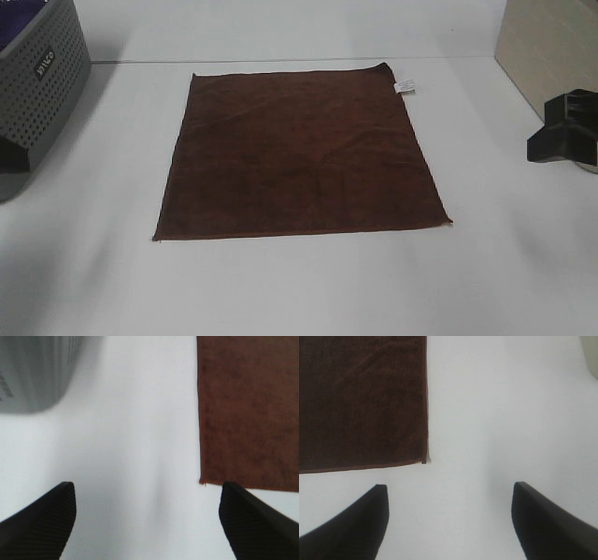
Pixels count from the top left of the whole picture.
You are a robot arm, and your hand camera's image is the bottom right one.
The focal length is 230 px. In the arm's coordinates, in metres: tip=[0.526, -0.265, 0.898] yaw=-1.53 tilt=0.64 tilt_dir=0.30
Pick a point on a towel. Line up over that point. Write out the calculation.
Towel: pixel (364, 401)
Where the gripper would land: (470, 500)
Gap right in the image ~ -0.147 m
Gap up in the image ~ 0.134 m
Image right, in the arm's axes = (cos(yaw), sin(yaw)) = (cos(-1.53), sin(-1.53)) = (0.041, -0.999)
Image up, in the arm's axes = (-sin(yaw), cos(yaw)) = (0.999, 0.041)
Move = gap right * image right + gap up * image up = -0.147 * (0.041, -0.999) + 0.134 * (0.999, 0.041) = (0.128, 0.152) m
Target = tip + move = (0.526, -0.265) + (0.128, 0.152) = (0.654, -0.113) m
Length of the move = sqrt(0.128**2 + 0.152**2) = 0.199 m
Lined up before the move (within 0.02 m)? 0.199 >= 0.02, so no
